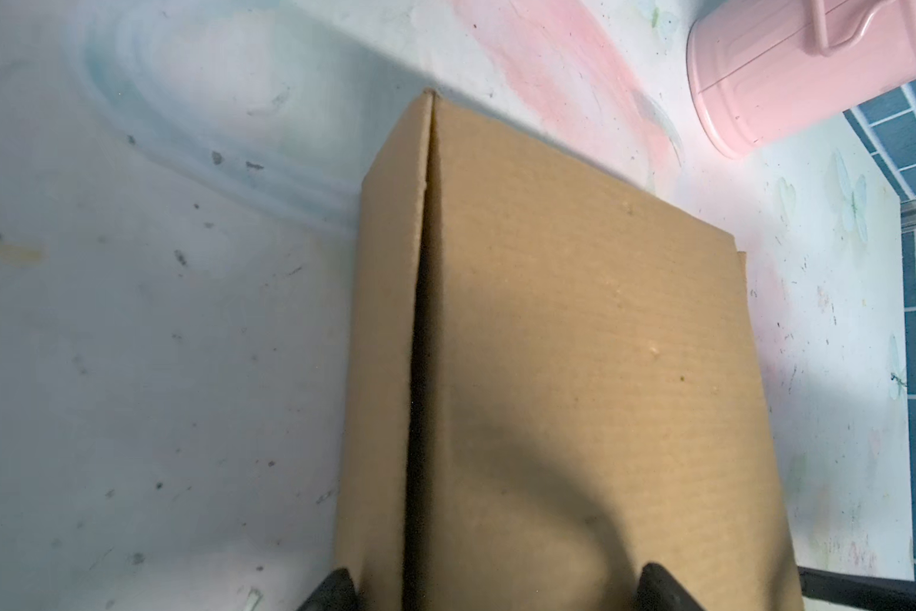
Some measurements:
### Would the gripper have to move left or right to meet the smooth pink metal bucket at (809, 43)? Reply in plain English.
That's right.

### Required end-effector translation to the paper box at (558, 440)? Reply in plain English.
Move the gripper 1.7 centimetres to the right, 2.6 centimetres up and 1.7 centimetres forward.

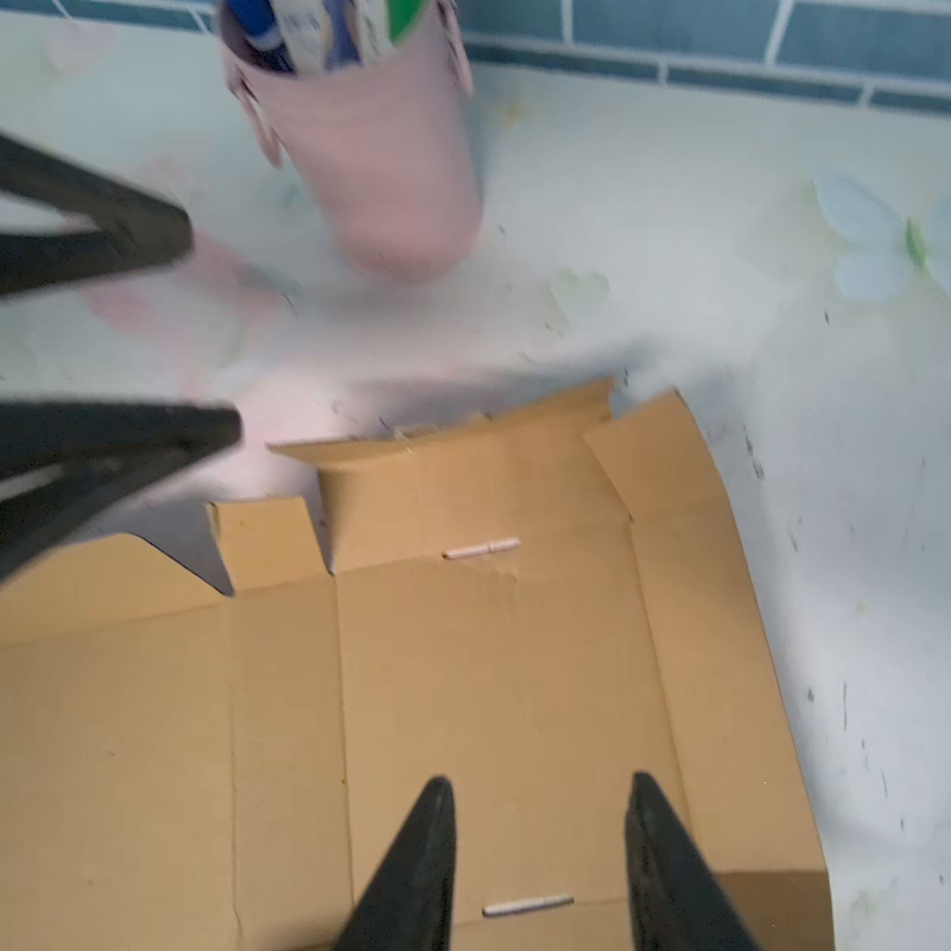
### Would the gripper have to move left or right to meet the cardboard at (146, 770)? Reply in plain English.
That's left.

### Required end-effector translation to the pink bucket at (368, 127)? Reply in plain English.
Move the gripper 6.7 centimetres to the left, 11.7 centimetres up and 21.3 centimetres forward.

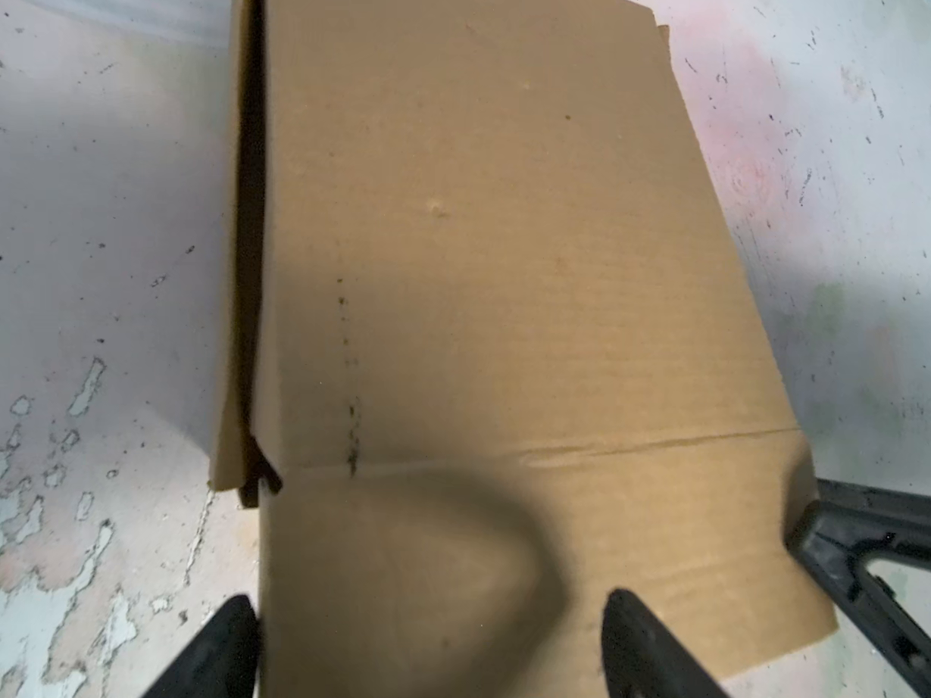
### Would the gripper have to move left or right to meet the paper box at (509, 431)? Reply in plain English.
That's right.

